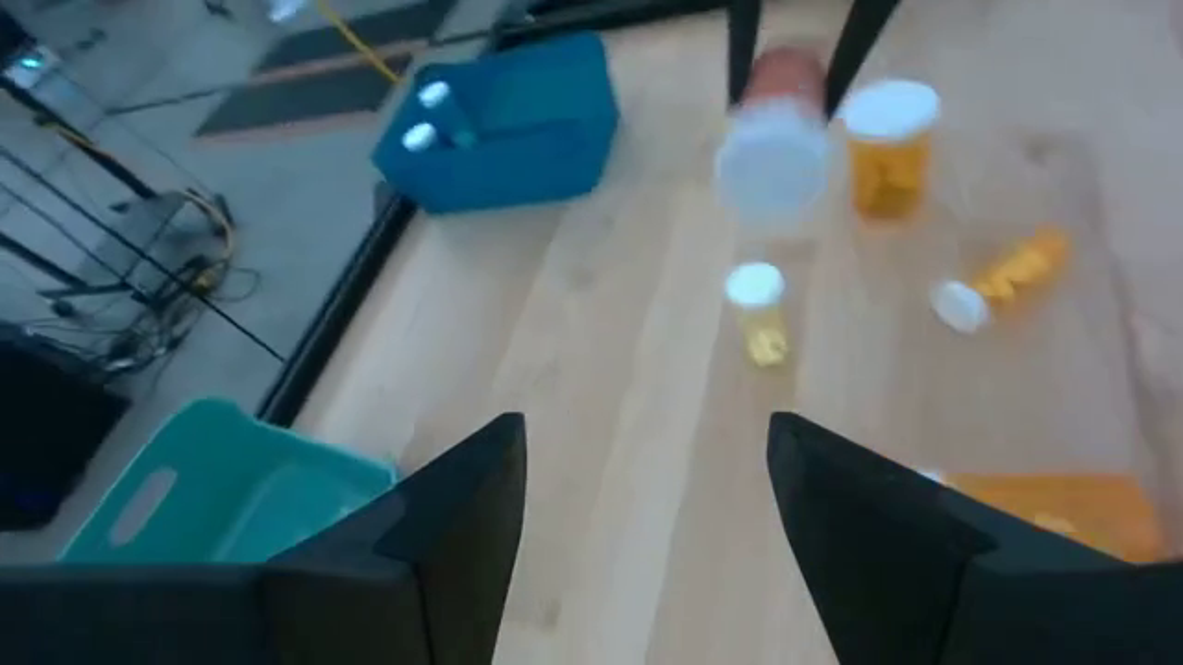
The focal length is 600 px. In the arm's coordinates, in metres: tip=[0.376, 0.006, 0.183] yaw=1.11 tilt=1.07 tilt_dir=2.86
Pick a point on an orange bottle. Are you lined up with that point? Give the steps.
Orange bottle: pixel (1063, 508)
Going straight down, the gripper lands at: (768, 659)
Error right in the image ~ 0.127 m
Error up in the image ~ 0.044 m
Image right, in the arm's axes = (cos(yaw), sin(yaw)) = (cos(1.11), sin(1.11)) = (0.445, 0.896)
Image up, in the arm's axes = (-sin(yaw), cos(yaw)) = (-0.896, 0.445)
Move = error right * image right + error up * image up = 0.127 * (0.445, 0.896) + 0.044 * (-0.896, 0.445) = (0.017, 0.133) m
Goal = tip + move = (0.376, 0.006) + (0.017, 0.133) = (0.393, 0.139) m
Distance to move = sqrt(0.017**2 + 0.133**2) = 0.134 m
Lined up (within 0.02 m)? 0.134 >= 0.02, so no
